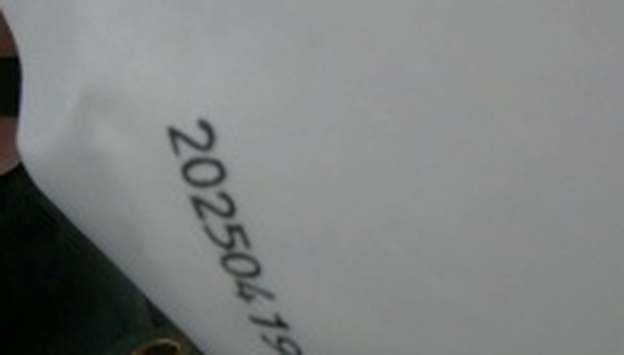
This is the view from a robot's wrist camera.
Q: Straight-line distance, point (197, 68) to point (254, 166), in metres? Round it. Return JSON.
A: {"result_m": 0.01}
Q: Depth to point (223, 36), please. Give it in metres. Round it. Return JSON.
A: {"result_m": 0.06}
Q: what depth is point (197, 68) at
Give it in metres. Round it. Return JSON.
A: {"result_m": 0.06}
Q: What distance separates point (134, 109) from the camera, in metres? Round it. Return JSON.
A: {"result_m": 0.07}
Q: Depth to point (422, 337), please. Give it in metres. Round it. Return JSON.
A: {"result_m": 0.06}
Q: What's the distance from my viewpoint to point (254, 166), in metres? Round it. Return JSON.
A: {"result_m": 0.06}
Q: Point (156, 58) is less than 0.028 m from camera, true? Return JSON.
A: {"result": false}
